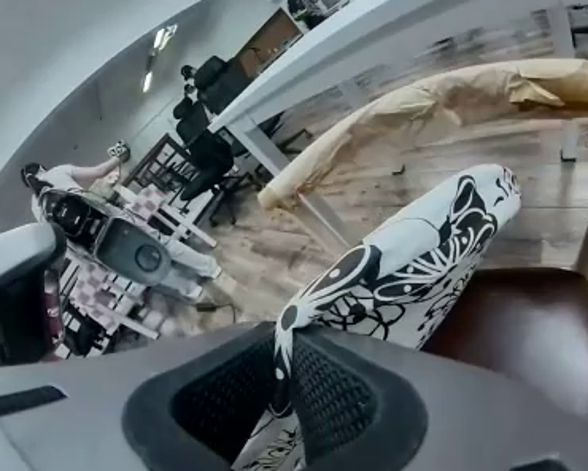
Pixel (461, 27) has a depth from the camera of 0.2 meters.
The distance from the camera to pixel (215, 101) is 1.9 meters.
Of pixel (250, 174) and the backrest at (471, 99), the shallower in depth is the backrest at (471, 99).
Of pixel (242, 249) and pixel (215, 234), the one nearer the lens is pixel (242, 249).
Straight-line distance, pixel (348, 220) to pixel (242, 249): 0.9 meters.
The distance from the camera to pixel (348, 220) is 1.2 meters.
